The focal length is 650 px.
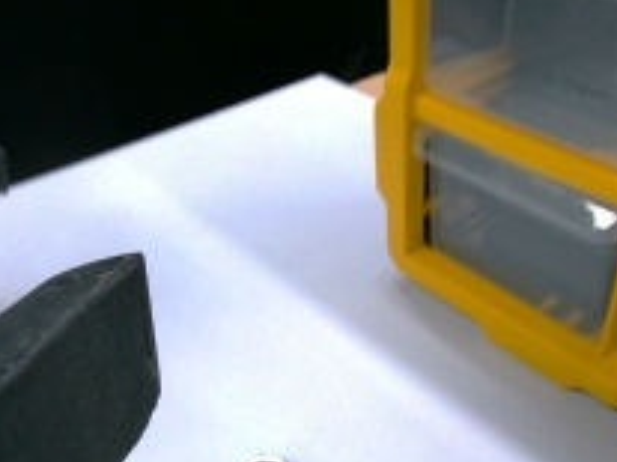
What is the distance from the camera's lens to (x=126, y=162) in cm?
52.9

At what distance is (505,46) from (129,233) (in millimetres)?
285

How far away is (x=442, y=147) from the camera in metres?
0.309

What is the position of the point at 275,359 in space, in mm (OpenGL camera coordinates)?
(-15, -67, -344)

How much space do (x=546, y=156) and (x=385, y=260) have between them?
0.157m

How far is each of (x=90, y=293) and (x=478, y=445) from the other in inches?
9.58

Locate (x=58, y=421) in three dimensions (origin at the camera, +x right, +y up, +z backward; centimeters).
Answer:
(-2.7, -2.1, -7.5)

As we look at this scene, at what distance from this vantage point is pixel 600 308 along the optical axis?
0.921 feet

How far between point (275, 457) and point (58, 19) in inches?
45.60

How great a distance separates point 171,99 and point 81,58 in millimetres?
214

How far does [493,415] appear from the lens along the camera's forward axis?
297 mm

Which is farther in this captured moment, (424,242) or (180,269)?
(180,269)

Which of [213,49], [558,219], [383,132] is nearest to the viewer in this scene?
[558,219]

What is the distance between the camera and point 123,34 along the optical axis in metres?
1.347

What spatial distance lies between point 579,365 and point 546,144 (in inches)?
4.19

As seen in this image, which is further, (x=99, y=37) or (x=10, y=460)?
(x=99, y=37)

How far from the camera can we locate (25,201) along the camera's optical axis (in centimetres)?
49.5

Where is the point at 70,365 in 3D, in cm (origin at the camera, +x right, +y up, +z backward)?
(-2.6, -1.5, -7.8)

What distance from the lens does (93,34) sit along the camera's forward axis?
1.307 m

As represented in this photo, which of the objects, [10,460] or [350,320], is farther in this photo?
[350,320]

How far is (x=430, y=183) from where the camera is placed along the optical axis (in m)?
0.342

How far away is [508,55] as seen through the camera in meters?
0.263

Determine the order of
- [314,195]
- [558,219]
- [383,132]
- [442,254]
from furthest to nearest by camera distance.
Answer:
[314,195] > [442,254] > [383,132] > [558,219]
